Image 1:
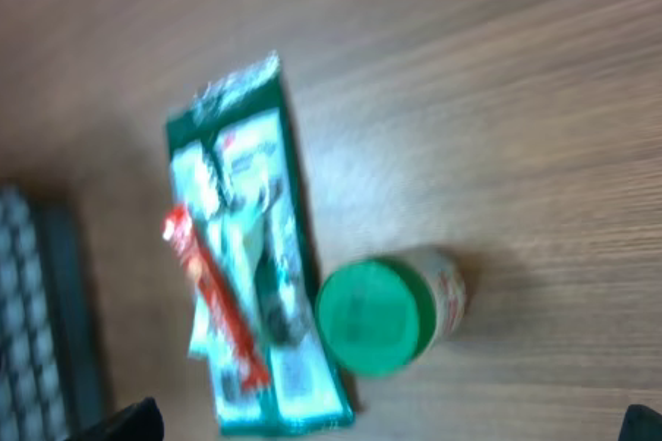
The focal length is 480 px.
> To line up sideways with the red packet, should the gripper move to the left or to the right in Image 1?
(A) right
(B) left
B
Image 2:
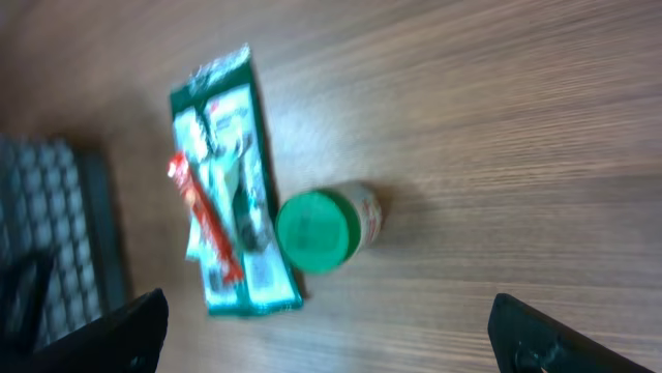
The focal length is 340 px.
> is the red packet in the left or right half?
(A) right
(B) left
B
